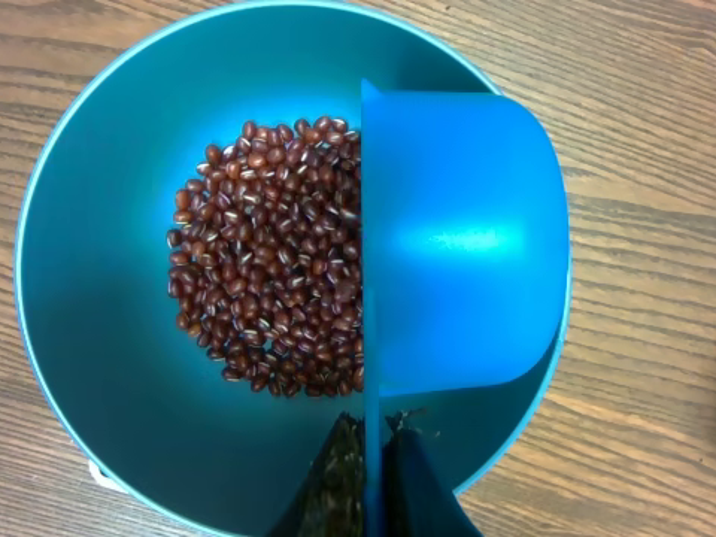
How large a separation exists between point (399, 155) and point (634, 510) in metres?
0.274

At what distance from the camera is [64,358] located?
15.5 centimetres

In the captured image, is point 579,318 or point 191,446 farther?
point 579,318

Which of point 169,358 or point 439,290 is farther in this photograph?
point 169,358

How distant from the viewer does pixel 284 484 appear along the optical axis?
174mm

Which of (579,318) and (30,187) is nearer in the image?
(30,187)

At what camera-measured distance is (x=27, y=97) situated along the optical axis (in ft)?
0.789

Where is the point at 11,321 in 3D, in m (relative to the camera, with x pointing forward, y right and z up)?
(0.249, -0.172, -0.026)

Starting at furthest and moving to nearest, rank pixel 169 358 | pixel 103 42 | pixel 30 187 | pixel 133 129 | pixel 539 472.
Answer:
pixel 539 472 → pixel 103 42 → pixel 169 358 → pixel 133 129 → pixel 30 187

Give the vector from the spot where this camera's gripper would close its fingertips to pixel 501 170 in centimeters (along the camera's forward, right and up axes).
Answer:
(0.6, 2.5, 5.5)

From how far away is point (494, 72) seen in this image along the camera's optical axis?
0.242 m

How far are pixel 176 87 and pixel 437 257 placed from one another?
114 mm

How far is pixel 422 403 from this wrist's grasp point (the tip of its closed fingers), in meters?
0.097

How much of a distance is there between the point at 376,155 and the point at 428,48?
2.39 inches

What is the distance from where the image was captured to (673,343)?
257 millimetres

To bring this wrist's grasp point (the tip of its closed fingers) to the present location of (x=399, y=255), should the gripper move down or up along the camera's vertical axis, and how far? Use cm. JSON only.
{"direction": "up", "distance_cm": 3.7}

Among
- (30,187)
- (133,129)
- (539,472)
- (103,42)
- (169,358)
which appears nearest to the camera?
(30,187)

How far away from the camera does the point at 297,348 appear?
20.4 cm

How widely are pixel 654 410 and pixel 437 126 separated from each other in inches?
9.50

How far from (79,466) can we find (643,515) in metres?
0.309

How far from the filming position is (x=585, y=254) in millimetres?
251

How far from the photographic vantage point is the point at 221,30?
14.6 cm

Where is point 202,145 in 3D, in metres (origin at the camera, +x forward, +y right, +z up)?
(0.193, -0.061, 0.048)

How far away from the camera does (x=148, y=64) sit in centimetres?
14.6

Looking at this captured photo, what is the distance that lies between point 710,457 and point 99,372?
31.2 cm

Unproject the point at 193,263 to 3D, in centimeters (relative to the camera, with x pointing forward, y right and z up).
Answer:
(20.3, -6.7, 0.2)

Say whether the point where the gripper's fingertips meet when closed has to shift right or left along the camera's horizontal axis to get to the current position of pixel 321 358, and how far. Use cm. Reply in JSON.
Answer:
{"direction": "left", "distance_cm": 2.0}
